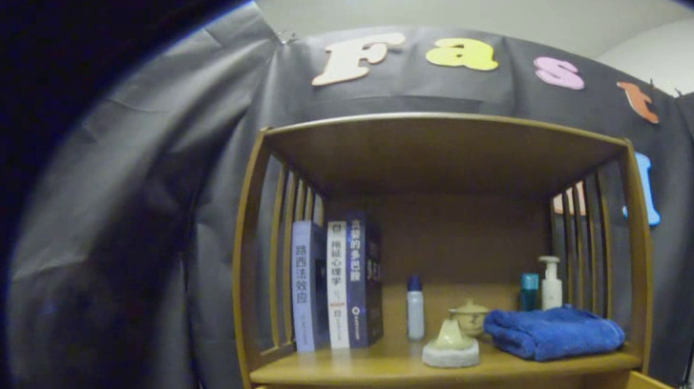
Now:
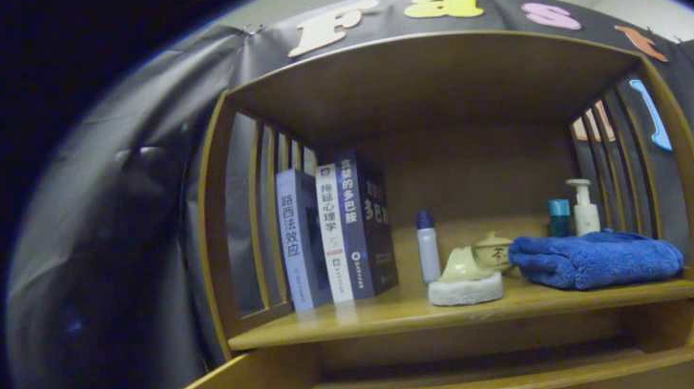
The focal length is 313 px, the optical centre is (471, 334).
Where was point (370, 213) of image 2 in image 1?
[370, 272]
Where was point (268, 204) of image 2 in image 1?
[284, 249]
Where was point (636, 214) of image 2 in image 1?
[592, 288]
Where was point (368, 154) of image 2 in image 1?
[374, 216]
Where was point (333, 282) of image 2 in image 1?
[333, 330]
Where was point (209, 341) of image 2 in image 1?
[199, 357]
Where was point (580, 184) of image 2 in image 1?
[550, 261]
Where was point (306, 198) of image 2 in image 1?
[317, 250]
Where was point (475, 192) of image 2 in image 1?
[459, 258]
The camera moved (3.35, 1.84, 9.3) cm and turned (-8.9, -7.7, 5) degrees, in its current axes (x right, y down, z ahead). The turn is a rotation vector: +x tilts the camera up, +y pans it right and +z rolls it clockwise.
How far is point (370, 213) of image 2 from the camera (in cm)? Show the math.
In image 1: (370, 272)
Lens distortion: too large to triangulate
Depth by eye: about 44.1 cm
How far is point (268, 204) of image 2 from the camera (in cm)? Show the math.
In image 1: (284, 249)
Lens distortion: too large to triangulate
Depth by eye: about 34.9 cm
